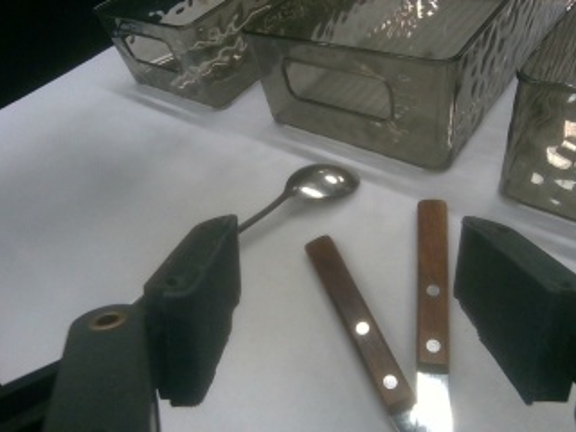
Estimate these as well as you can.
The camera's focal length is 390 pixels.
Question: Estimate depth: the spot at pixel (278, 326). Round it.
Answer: Approx. 20 cm

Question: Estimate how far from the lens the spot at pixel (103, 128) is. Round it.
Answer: Approx. 38 cm

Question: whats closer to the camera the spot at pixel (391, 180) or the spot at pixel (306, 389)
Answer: The spot at pixel (306, 389)

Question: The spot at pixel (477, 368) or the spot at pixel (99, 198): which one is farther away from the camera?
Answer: The spot at pixel (99, 198)

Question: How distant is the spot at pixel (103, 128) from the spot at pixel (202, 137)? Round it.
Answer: Approx. 12 cm

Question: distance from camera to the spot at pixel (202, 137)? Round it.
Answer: Approx. 33 cm

